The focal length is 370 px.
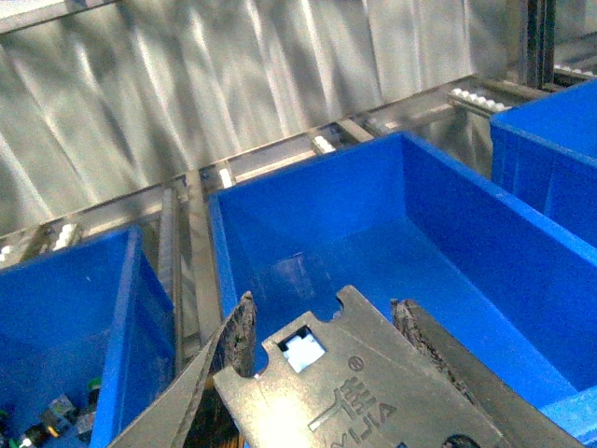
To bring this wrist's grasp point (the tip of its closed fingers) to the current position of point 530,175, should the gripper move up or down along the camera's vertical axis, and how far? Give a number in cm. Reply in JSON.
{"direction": "up", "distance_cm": 10.5}

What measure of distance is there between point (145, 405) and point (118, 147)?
885 millimetres

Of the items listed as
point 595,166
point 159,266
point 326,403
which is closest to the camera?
point 326,403

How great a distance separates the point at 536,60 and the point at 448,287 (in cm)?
79.2

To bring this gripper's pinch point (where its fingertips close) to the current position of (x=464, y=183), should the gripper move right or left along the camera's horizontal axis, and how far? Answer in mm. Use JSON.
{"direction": "right", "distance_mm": 217}

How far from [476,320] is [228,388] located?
1.699 feet

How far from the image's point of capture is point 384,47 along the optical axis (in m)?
1.133

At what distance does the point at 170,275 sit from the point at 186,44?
2.165 ft

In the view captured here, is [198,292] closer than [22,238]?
Yes

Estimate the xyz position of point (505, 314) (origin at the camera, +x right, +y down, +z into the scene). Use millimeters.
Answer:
(280, 116, 499)

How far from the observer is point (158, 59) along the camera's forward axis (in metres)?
1.017

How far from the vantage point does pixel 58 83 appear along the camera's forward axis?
97.8 cm

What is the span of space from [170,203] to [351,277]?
62.2 centimetres

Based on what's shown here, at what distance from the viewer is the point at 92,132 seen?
1049mm

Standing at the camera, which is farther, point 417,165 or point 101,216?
point 101,216

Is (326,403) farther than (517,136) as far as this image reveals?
No

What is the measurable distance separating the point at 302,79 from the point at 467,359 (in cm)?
115.2

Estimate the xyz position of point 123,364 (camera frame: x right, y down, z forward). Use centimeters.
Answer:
(-17.8, 13.9, 37.6)

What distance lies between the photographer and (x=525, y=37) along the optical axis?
0.953m

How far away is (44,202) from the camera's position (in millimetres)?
1092

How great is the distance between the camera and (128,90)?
3.376ft

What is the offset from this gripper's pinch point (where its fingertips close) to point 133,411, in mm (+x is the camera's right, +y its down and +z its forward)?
(-171, 159, 265)

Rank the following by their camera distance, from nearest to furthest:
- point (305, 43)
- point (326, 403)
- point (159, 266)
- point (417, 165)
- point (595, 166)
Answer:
point (326, 403) → point (595, 166) → point (417, 165) → point (159, 266) → point (305, 43)

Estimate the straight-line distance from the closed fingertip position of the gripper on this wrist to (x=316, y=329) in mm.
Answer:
24

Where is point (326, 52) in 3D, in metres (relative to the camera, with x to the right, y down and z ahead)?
(0.086, -0.525, 1.105)

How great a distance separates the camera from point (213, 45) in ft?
3.399

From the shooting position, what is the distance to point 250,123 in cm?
113.9
